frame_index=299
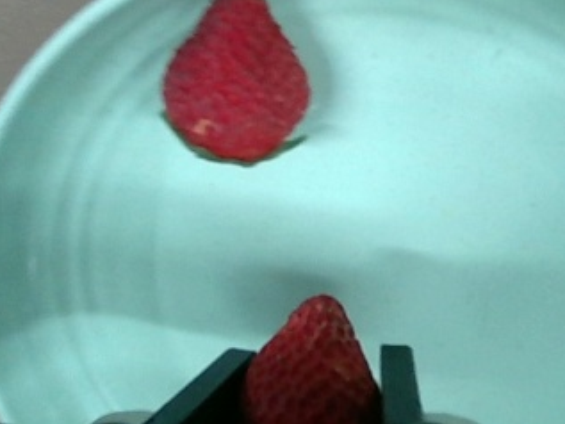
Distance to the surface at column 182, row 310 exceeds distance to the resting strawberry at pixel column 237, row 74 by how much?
2.3 inches
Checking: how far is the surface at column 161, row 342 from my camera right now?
8.0 inches
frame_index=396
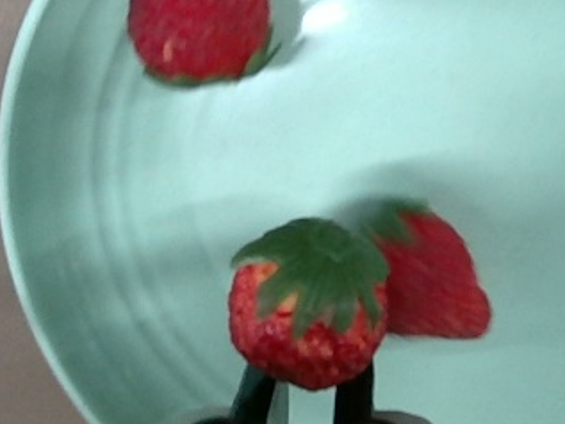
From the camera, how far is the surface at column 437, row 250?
6.6 inches
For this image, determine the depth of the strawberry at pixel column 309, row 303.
5.3 inches
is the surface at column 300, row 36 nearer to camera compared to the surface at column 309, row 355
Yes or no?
No
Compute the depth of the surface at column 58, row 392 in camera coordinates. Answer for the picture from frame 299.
8.0 inches
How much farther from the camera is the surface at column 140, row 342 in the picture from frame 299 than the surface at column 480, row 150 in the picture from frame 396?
1.5 inches
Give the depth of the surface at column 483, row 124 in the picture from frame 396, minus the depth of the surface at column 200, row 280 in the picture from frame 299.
-1.2 inches
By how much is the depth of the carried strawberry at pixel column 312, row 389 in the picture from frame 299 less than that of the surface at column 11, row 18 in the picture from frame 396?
1.9 inches
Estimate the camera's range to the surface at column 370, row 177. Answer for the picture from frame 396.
6.8 inches
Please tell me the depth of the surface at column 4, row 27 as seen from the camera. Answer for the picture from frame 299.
6.9 inches
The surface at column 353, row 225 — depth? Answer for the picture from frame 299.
6.9 inches
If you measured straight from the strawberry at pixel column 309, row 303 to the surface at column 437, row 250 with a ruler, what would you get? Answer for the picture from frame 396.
1.8 inches
